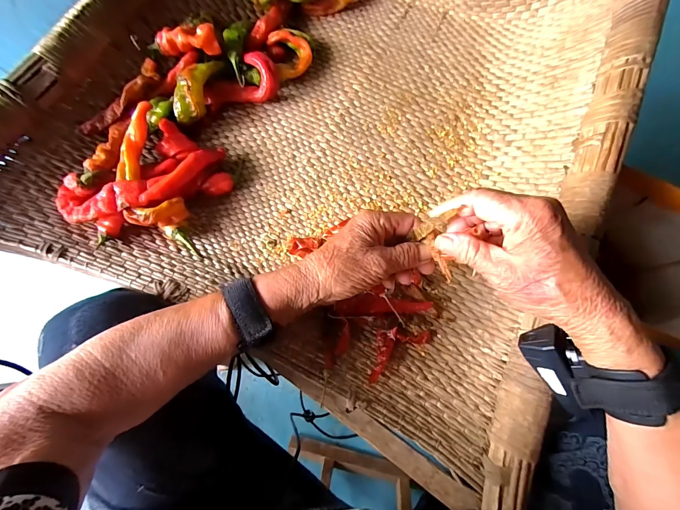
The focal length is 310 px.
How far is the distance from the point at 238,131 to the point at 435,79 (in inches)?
11.24

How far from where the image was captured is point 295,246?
0.350 metres

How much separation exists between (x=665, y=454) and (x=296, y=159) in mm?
408

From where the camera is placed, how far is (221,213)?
14.71 inches

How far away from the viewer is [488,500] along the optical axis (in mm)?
266

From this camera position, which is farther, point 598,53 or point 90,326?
point 598,53

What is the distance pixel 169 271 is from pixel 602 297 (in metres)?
0.375

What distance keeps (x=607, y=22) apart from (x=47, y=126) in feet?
2.113

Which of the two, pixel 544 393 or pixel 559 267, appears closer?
pixel 559 267

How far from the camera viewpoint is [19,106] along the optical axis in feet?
1.029

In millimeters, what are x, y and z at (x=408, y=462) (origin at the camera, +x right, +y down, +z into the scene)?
(64, 195, 288)

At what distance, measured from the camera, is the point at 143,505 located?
25.3 cm

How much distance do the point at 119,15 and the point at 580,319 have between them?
0.530m

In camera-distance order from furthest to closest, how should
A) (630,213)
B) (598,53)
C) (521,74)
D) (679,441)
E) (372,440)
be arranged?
(630,213) → (521,74) → (598,53) → (372,440) → (679,441)

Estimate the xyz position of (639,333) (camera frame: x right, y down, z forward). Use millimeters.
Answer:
(181, 48, 185)

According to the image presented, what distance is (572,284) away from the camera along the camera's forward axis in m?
0.190

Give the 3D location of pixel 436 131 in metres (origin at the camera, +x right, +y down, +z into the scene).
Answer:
(0.130, -0.166, 0.411)

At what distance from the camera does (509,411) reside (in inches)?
10.90

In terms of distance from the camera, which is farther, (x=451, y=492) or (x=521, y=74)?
(x=521, y=74)

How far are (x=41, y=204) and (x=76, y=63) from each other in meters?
0.161

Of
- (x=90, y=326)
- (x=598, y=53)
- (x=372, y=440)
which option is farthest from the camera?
(x=598, y=53)

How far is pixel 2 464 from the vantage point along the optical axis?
0.167 metres

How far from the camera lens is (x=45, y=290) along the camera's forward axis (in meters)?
0.510
